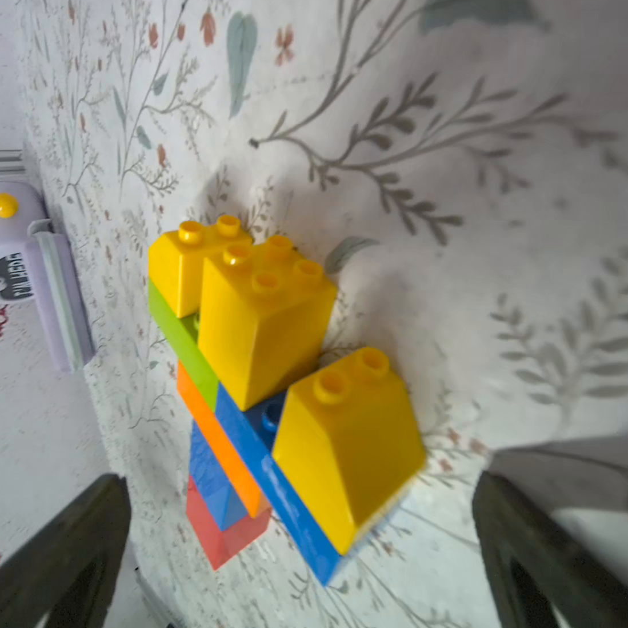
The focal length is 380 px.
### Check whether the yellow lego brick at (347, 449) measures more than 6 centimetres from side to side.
no

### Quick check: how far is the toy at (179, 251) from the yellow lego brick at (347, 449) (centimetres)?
roughly 8.7 centimetres

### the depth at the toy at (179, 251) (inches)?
roughly 5.5 inches

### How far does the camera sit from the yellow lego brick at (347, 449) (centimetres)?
roughly 9.6 centimetres

